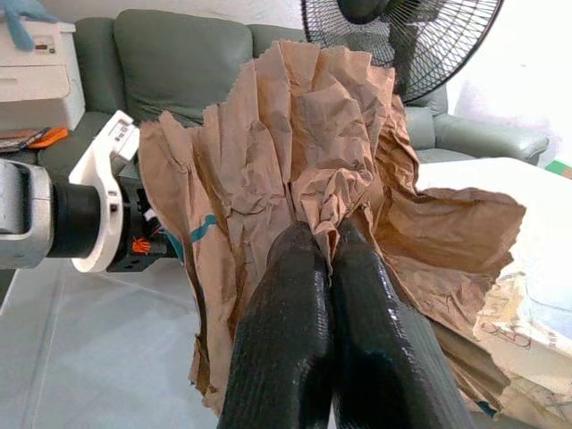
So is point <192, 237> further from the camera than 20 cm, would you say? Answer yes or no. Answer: No
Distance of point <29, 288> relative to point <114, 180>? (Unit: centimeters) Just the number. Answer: 11.8
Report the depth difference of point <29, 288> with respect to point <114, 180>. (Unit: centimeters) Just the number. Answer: 3.8
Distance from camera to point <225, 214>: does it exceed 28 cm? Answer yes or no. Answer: No
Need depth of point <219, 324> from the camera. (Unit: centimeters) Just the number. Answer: 9.9
